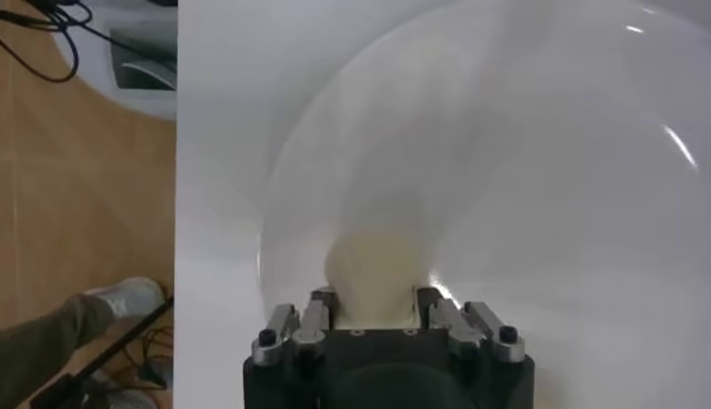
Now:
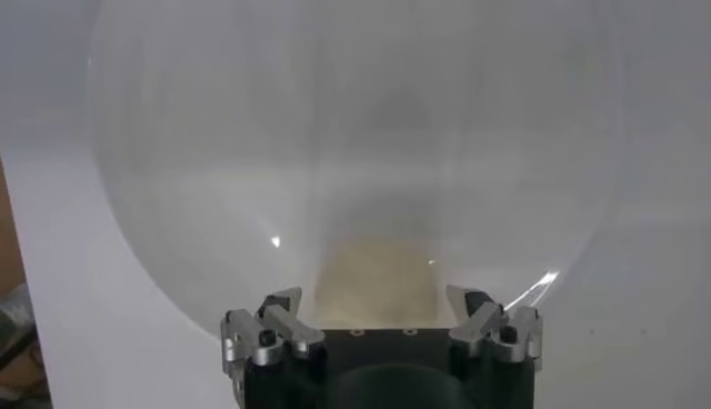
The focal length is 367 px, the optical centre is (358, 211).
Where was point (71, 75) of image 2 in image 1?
[248, 181]
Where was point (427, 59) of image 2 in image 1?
[588, 210]
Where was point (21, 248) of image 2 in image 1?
[177, 318]
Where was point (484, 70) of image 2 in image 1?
[651, 229]
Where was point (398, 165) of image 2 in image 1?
[539, 307]
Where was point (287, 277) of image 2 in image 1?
hidden
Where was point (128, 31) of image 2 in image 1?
[308, 158]
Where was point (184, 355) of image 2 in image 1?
out of view
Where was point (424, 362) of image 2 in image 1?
on the gripper
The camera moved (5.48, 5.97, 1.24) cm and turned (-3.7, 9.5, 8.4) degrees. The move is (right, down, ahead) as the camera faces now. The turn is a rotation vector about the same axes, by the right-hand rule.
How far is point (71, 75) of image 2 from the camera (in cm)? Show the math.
Match in image 1: (248, 181)
Lens distortion: small
Without the rotation = (248, 181) rotated by (3.7, -9.5, -8.4) degrees = (171, 176)
Shift in y = 176 - 75 = 101 px
Pixels from centre = 176 - 211 = -35 px
Depth = (focal length · move down - pixels from centre · move ahead) / shift = (367 · 5.97 - (-35) · 1.24) / 101 = (2190.99 - (-43.4)) / 101 = 2234.39 / 101 = 22.1 cm
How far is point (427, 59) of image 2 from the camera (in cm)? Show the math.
Match in image 1: (588, 210)
Lens distortion: small
Without the rotation = (588, 210) rotated by (3.7, -9.5, -8.4) degrees = (508, 161)
Shift in y = 161 - 59 = 102 px
Pixels from centre = 161 - 211 = -50 px
Depth = (focal length · move down - pixels from centre · move ahead) / shift = (367 · 5.97 - (-50) · 1.24) / 102 = (2190.99 - (-62)) / 102 = 2252.99 / 102 = 22.1 cm
